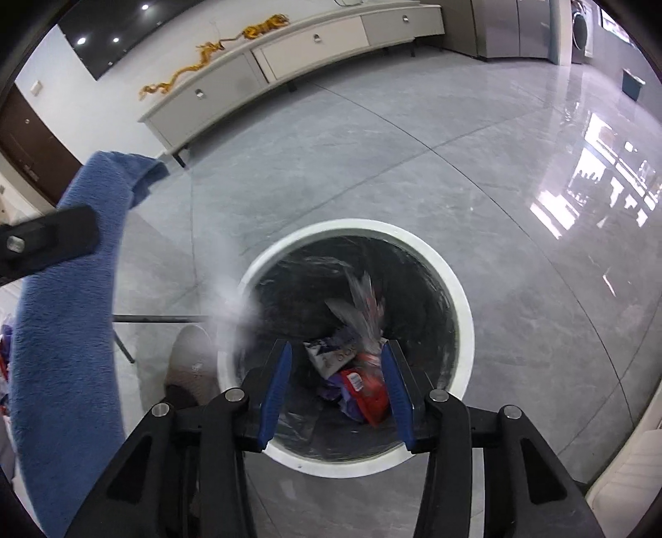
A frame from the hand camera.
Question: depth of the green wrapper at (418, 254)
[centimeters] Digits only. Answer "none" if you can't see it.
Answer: none

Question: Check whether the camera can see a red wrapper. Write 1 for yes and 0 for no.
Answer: 1

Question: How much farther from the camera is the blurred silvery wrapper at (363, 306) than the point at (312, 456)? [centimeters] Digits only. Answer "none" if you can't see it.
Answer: 14.9

